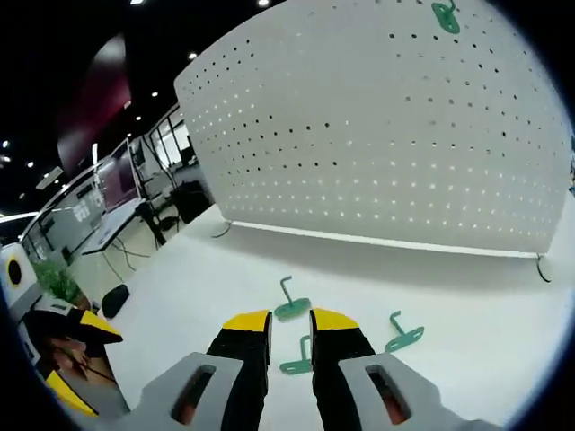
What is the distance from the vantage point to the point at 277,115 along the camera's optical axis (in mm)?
229

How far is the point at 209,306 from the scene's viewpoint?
0.242m

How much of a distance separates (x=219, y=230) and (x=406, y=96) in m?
0.439

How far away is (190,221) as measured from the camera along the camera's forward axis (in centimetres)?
248.1

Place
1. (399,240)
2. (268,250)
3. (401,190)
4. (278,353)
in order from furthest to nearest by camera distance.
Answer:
(268,250)
(399,240)
(401,190)
(278,353)

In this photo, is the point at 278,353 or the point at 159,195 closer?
the point at 278,353

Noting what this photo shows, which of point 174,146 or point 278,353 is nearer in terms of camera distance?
point 278,353

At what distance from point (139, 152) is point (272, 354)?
10.417ft

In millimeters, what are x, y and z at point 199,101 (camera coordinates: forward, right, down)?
(269, -169, -225)

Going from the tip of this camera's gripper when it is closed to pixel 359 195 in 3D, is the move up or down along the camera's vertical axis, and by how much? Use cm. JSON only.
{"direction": "up", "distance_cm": 9.2}

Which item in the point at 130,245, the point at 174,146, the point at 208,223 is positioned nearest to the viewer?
the point at 208,223

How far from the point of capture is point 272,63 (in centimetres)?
18.1

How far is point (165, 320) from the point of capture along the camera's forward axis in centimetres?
22.6

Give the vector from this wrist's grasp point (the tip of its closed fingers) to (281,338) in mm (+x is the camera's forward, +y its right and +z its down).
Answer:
(54, -21, 74)

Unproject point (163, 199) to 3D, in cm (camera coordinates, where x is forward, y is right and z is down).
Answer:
(358.8, -288.5, -51.0)

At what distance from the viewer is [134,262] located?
195.3 cm

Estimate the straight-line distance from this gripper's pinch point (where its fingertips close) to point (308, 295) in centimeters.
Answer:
10.6

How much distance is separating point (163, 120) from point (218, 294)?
6.155 metres

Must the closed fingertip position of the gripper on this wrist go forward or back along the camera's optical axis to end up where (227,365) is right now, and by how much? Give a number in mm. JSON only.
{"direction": "back", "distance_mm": 78}

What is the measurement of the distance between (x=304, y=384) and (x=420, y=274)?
0.191 meters

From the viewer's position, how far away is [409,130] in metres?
0.161

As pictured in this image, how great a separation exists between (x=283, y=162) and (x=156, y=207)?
4.293 m

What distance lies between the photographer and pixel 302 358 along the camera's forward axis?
6.14 inches

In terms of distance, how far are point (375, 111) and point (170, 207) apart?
4273 mm

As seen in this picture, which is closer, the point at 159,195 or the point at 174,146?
the point at 159,195

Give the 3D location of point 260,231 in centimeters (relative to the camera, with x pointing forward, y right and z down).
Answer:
(38.3, -6.2, 1.8)

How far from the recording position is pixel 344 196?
0.836 feet
